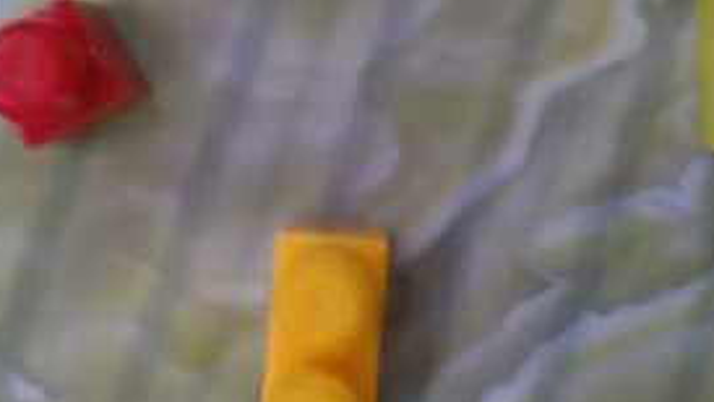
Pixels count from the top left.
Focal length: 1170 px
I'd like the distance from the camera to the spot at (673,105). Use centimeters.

Estimated at 35.6 cm.

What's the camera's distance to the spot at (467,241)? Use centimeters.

It's about 36.2 cm away.

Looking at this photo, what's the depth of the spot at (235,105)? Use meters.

Around 0.361 m.

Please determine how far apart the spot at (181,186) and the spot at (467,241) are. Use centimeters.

Straight line: 9.0 cm.

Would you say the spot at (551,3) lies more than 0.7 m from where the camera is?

no

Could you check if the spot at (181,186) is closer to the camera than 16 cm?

no

